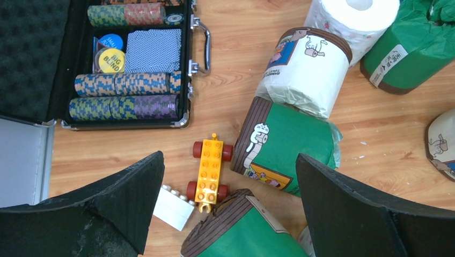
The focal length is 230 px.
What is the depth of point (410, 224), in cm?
5.8
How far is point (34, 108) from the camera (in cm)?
35.3
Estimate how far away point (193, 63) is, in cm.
39.3
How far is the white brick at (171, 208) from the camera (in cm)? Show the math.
True span ≈ 4.2 cm
Opposite edges: (164, 221), (179, 195)
Apparent span = √((179 - 164)² + (221 - 195)²) = 30 px
Depth = focal length × true span / apparent span = 230 × 4.2 / 30 = 32.2 cm
